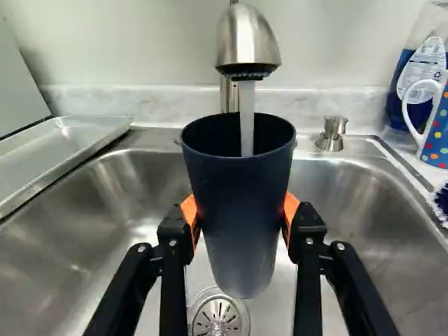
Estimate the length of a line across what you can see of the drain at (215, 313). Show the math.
Physical span ≈ 10.2 cm
Opposite edges: (192, 313), (248, 313)
Span in the image = 248 - 192 = 56 px
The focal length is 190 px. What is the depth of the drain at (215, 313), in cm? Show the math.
Depth = focal length × physical span / span in the image = 190 × 10.2 / 56 = 34.6 cm
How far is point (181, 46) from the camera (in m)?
0.408
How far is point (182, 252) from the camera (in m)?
0.123
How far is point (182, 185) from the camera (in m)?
0.408
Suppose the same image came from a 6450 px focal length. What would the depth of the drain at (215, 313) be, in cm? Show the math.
Depth = focal length × physical span / span in the image = 6450 × 10.2 / 56 = 1174.8 cm
